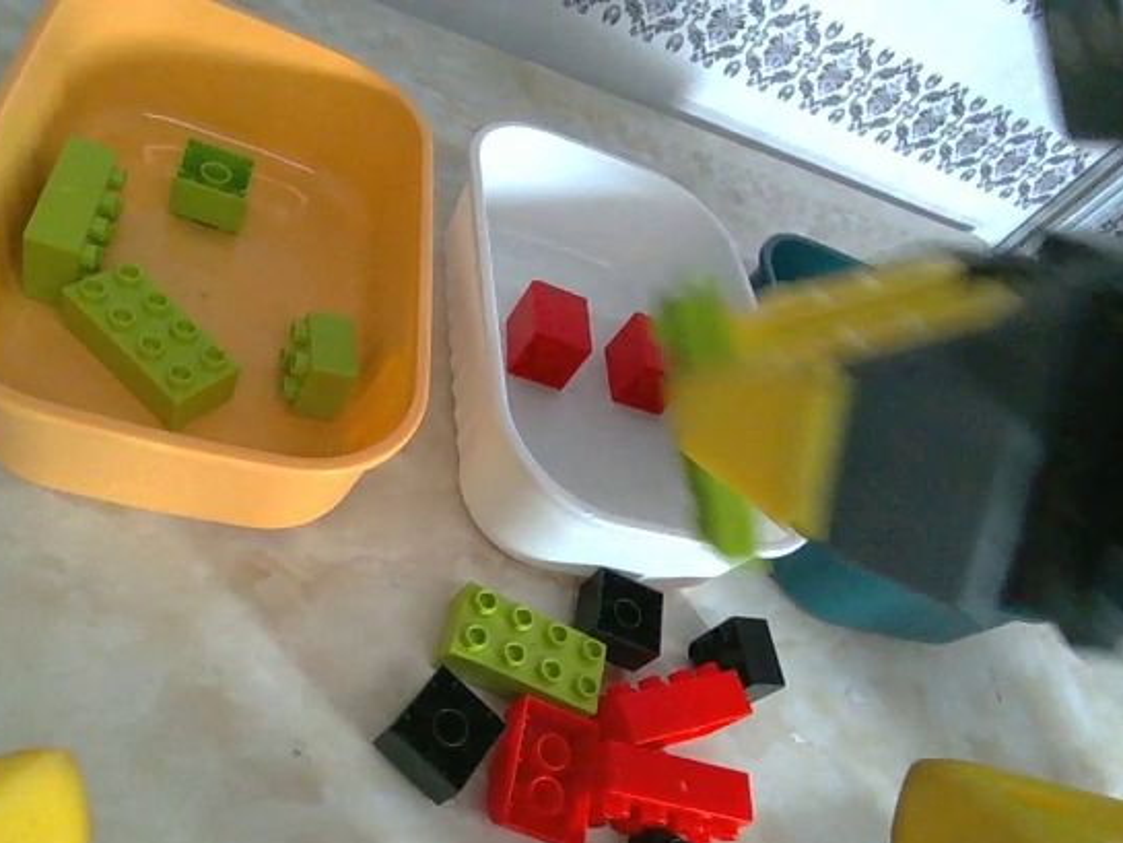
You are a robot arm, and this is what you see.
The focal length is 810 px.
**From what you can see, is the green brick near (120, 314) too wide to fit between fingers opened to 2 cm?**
yes

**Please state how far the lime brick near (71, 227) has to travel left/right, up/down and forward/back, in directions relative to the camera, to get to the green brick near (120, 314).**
right: 1.9 cm, then down: 3.3 cm, then forward: 0.1 cm

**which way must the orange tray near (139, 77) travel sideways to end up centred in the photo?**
right

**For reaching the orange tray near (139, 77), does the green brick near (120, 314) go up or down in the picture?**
up

